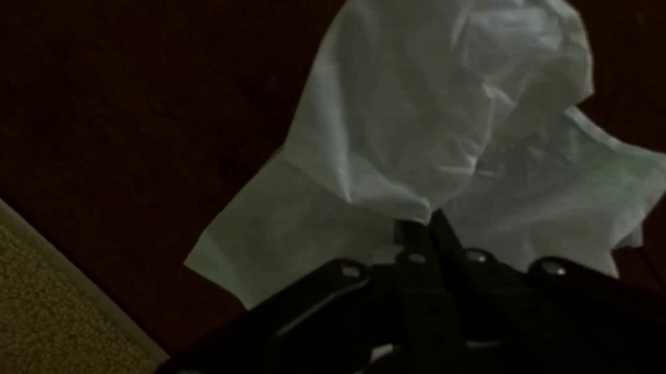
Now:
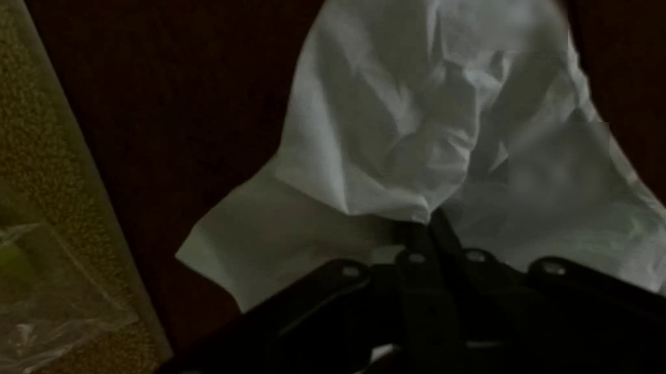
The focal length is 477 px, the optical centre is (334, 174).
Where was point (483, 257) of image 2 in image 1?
on the gripper
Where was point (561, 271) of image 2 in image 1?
on the gripper
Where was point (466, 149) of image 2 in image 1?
moved
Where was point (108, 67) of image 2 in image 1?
[206, 327]
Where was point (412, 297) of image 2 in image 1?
on the gripper
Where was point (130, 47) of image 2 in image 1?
[218, 305]
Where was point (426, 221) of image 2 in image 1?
on the gripper
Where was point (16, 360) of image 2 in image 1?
out of view
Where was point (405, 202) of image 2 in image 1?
moved
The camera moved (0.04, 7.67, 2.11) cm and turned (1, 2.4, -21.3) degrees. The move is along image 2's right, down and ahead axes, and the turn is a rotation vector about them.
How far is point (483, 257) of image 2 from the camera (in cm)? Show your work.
Same point in image 1: it moves with the camera, so can't triangulate
Depth by eye ~ 12.8 cm
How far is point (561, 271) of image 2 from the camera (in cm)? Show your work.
Same point in image 1: it moves with the camera, so can't triangulate
Depth by eye ~ 11.8 cm
